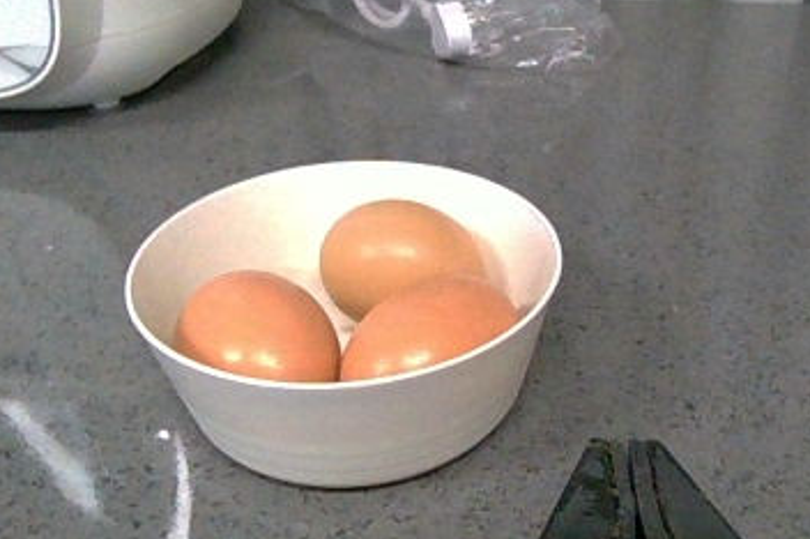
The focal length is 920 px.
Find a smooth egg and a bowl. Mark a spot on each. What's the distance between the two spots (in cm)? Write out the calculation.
Smooth egg: pixel (247, 323), depth: about 23.8 cm
Bowl: pixel (371, 431), depth: about 22.0 cm
Difference in the image plane: about 4.3 cm
Depth difference = 23.8 - 22.0 = 1.8 cm
Distance = sqrt(difference in the image plane^2 + depth difference^2) = sqrt(4.3^2 + 1.8^2) = 4.7 cm
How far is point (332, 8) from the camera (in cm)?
59.5
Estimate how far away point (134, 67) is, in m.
0.445
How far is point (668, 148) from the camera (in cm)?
44.2
